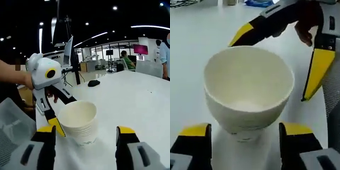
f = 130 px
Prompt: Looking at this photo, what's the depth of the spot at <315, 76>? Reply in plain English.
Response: 117 millimeters or so.

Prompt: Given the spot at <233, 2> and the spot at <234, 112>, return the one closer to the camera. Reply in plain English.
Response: The spot at <234, 112>.

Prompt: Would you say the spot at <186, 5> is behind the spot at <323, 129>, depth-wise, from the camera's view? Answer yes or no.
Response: Yes

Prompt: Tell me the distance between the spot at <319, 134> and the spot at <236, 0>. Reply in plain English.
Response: Estimated: 826 millimeters.

